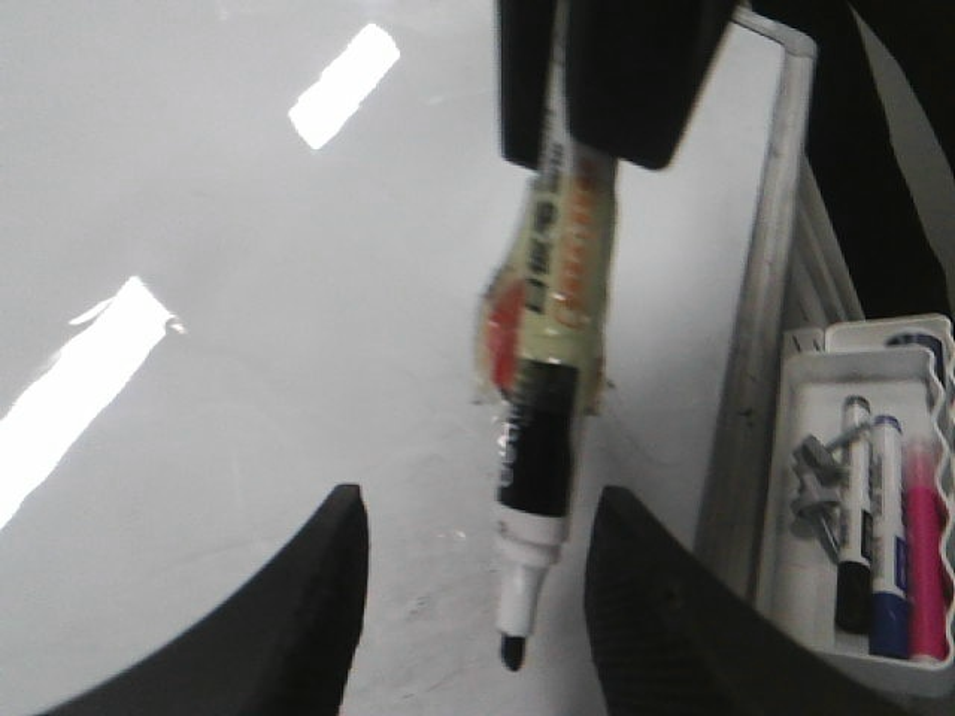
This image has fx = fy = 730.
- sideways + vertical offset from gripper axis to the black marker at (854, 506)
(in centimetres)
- 20.5 cm to the right, 15.7 cm down
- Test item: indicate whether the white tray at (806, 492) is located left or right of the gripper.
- Right
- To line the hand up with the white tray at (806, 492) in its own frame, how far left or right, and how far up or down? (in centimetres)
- 18.5 cm to the right, 15.6 cm down
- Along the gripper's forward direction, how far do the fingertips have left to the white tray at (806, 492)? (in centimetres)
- 25.1 cm
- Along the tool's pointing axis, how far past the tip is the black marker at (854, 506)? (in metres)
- 0.240 m
